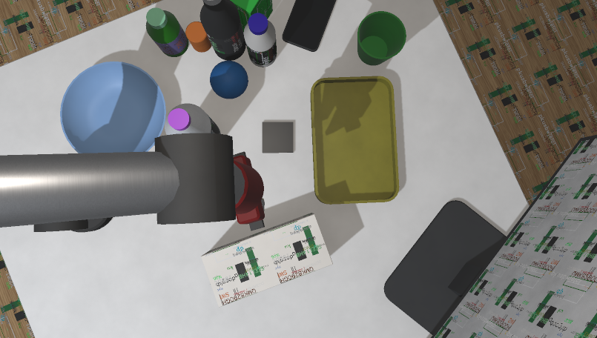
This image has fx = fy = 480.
**what is distance of point (316, 319) to the camera
Measure in m. Leave out the unit.**
0.859

**Between the cylinder seen at (198, 37) and the bowl seen at (113, 110), what's the distance? Measure in m. Leave out the unit.**
0.205

**depth from camera for the cylinder seen at (198, 37)
Measure in m. Leave out the unit.**
0.828

**How much is the distance from point (441, 302) to the box seen at (266, 259)? Measure in m. Leave out the unit.**
0.327

**what depth is the bowl seen at (113, 110) at
Measure in m. Leave out the unit.**
0.870

